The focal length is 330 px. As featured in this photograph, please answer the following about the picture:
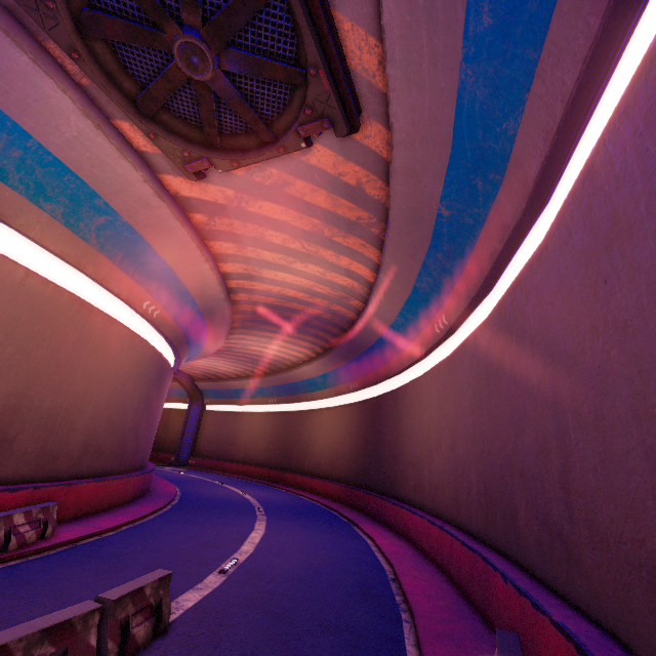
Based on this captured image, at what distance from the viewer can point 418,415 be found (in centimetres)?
1692

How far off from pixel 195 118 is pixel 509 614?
13.7 m

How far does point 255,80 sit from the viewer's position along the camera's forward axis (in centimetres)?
800

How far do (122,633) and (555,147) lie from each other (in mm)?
10602

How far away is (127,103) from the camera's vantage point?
8.48 meters

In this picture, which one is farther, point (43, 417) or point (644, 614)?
point (43, 417)

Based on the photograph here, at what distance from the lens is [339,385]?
29.4 metres

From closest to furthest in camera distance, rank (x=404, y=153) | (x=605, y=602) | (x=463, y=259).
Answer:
(x=605, y=602) < (x=404, y=153) < (x=463, y=259)

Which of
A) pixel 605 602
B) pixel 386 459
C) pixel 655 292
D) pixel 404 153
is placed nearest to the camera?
pixel 655 292

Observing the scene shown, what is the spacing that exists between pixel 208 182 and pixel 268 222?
276 centimetres

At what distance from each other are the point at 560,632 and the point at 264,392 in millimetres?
38184

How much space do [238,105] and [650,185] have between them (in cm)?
839

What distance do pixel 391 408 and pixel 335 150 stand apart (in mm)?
15840

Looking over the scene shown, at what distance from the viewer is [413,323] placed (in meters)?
16.4

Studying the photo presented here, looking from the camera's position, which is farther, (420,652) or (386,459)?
(386,459)

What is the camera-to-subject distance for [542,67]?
512 cm

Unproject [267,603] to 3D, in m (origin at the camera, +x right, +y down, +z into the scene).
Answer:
(-1.39, 6.25, 7.45)

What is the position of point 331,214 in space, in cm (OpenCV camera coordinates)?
(14, -443, 1283)

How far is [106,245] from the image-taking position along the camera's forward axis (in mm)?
12125

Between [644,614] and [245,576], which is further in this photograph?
[245,576]

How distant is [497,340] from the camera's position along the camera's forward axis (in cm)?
922

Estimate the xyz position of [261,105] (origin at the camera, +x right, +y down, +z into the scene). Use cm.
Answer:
(-173, -584, 859)

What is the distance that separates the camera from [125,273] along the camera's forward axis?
13.4 m
